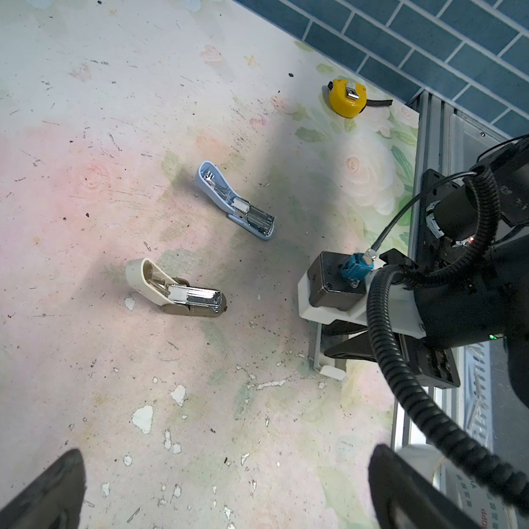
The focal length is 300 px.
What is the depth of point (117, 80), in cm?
38.3
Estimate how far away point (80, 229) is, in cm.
30.3
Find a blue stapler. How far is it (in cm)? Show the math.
Location: (243, 214)
Endpoints: (198, 170), (272, 235)
Apparent size = sqrt((272 - 198)^2 + (235 - 170)^2) = 98 px
Physical size ≈ 11.0 cm
Distance from the camera = focal length * physical size / apparent size = 300 * 11.0 / 98 = 33.7 cm
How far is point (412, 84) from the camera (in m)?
0.584
